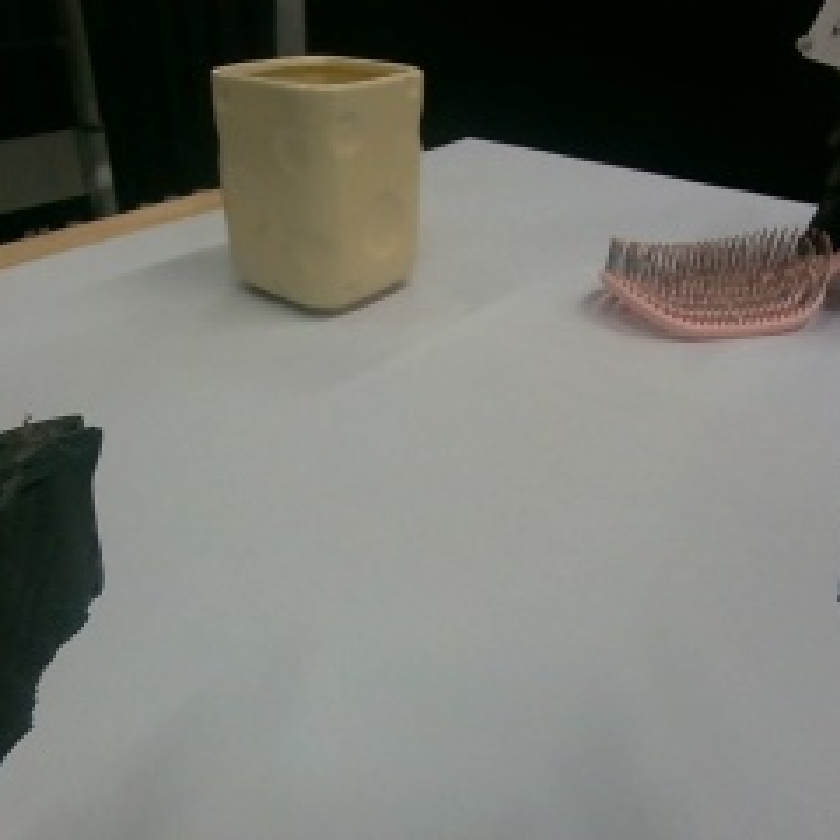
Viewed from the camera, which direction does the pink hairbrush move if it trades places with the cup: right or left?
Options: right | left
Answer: left
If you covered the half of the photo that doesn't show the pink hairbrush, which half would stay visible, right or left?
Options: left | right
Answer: right
